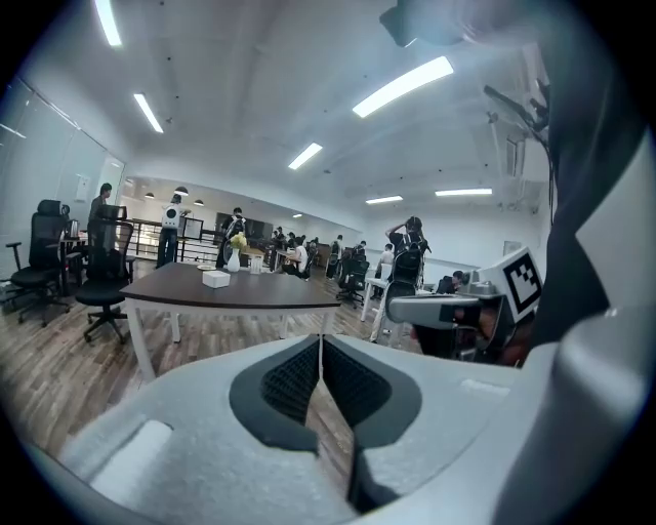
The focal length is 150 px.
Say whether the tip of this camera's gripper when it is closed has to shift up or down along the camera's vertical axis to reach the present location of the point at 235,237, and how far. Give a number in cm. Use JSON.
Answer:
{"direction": "up", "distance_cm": 24.9}

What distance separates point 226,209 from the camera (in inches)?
177.93

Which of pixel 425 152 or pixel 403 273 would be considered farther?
pixel 425 152

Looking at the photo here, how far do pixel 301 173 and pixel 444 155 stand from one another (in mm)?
3814

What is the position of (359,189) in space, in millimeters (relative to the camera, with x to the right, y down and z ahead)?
(1188, -2440, 4936)

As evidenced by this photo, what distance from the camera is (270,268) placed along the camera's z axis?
487.0 cm

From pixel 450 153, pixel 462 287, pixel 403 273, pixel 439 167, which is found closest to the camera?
pixel 462 287

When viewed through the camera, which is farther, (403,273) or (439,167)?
(439,167)

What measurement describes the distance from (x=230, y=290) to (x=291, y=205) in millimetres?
4220

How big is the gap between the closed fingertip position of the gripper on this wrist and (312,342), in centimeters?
2.1

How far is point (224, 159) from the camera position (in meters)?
3.219

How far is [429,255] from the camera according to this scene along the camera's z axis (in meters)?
3.953

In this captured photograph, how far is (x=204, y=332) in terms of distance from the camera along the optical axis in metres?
1.311

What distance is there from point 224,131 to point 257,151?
98.0 cm

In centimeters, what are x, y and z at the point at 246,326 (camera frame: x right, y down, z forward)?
(-95.4, 81.2, 169.4)

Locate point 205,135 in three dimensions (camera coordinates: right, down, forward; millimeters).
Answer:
(-3078, -3234, 2736)

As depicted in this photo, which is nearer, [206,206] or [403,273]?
[403,273]

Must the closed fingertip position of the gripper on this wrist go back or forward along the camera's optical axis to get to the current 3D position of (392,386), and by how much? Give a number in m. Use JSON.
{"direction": "back", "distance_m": 0.059}

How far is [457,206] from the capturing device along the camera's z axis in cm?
347.8

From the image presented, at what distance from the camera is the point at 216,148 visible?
3.006 meters

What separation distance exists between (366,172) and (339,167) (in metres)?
0.749

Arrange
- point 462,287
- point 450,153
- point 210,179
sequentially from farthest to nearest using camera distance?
point 210,179, point 450,153, point 462,287

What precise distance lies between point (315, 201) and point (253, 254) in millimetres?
2858

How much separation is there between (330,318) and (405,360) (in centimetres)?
101.9

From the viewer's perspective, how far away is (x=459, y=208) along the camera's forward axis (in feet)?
11.261

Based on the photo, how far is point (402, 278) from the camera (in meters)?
1.568

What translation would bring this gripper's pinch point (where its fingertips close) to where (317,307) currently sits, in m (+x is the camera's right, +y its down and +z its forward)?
(-0.052, 0.231, 0.804)
